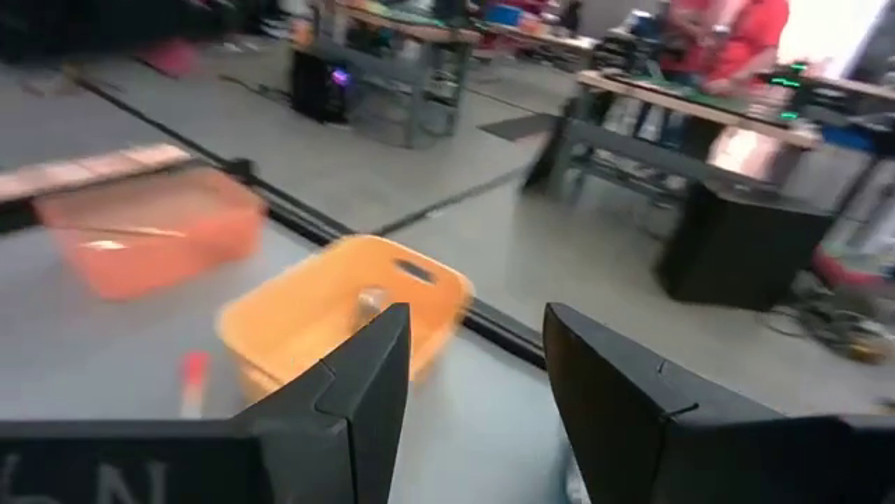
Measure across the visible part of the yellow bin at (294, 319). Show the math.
Actual size ≈ 22.1 cm
Edge pixels: (218, 331), (471, 295)
Size in the image = √((471 − 218)² + (331 − 295)²) = 256 px
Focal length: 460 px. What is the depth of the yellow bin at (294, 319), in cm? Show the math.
Distance = focal length × actual size / size in the image = 460 × 22.1 / 256 = 39.7 cm
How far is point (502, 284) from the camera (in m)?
2.121
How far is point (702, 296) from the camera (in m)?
2.248
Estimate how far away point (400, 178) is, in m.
2.941
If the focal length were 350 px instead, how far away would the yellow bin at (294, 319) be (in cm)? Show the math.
Distance = focal length × actual size / size in the image = 350 × 22.1 / 256 = 30.2 cm
